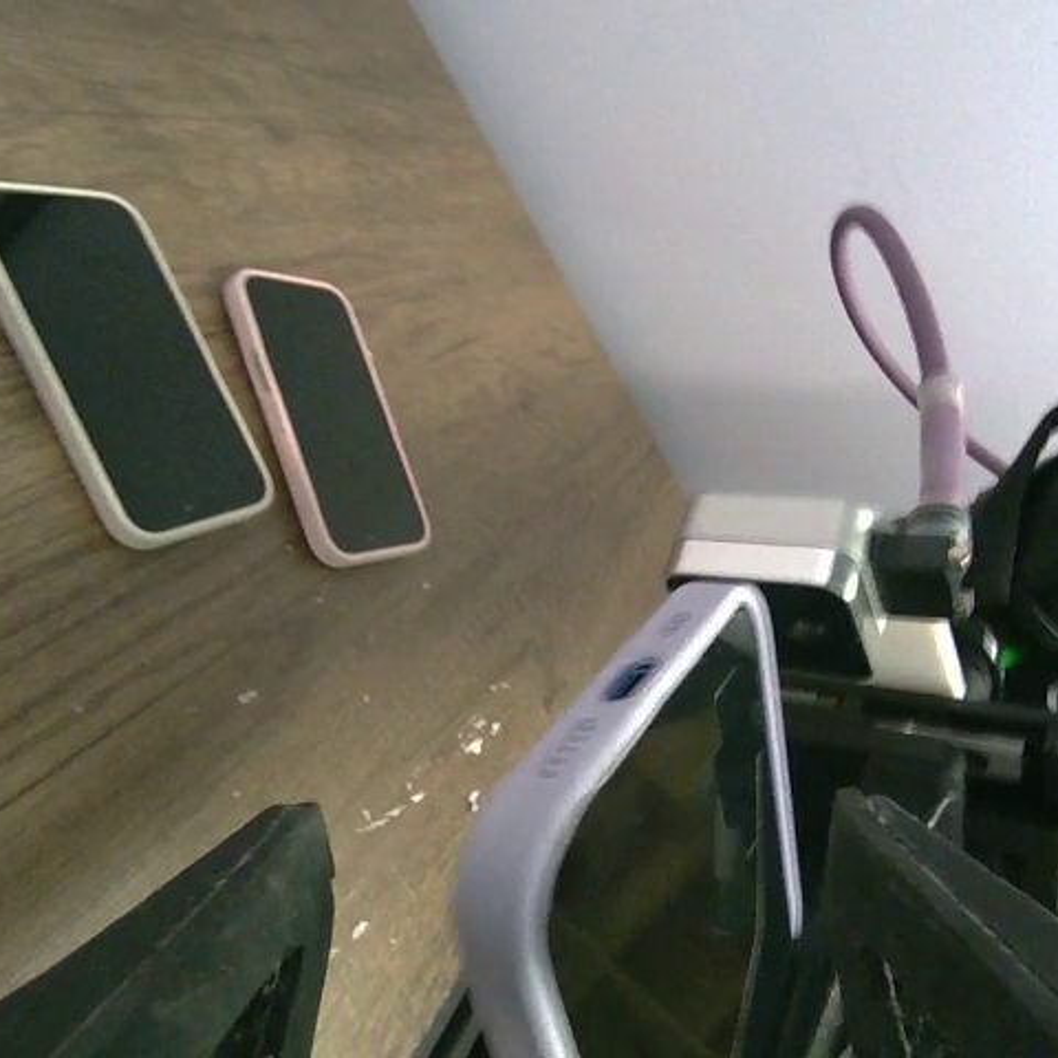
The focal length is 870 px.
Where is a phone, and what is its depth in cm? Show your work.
Position in the image: (67, 258)
Opposite edges: (29, 185), (203, 532)
Span in the image = sqrt((203 - 29)**2 + (532 - 185)**2) = 388 px
True span ~ 15.3 cm
Depth = focal length * true span / span in the image = 870 * 15.3 / 388 = 34.3 cm
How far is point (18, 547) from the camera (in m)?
0.30
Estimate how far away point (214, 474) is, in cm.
35.8
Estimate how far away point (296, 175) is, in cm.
49.1
